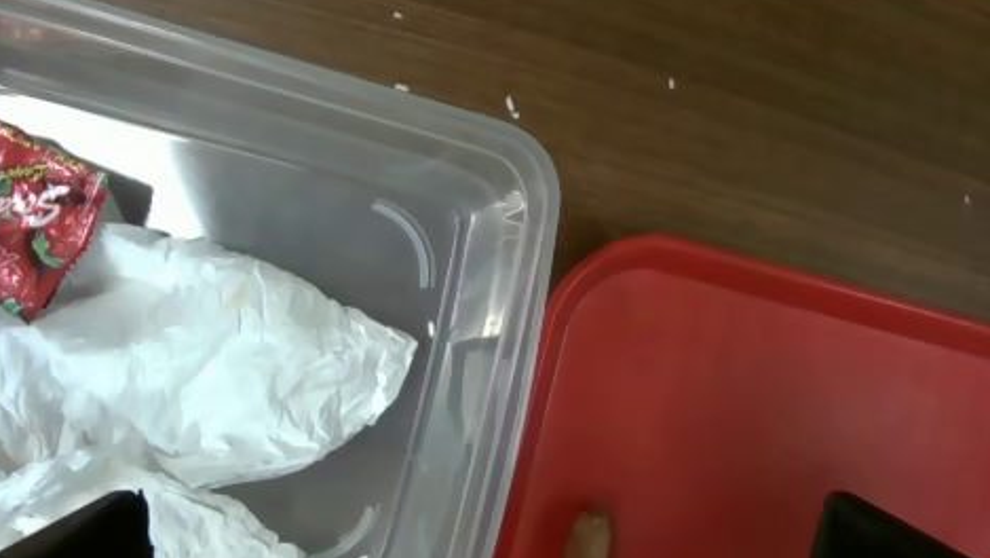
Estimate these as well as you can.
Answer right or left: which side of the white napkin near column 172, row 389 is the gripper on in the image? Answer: right
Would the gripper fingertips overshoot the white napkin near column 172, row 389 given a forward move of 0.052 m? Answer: No.
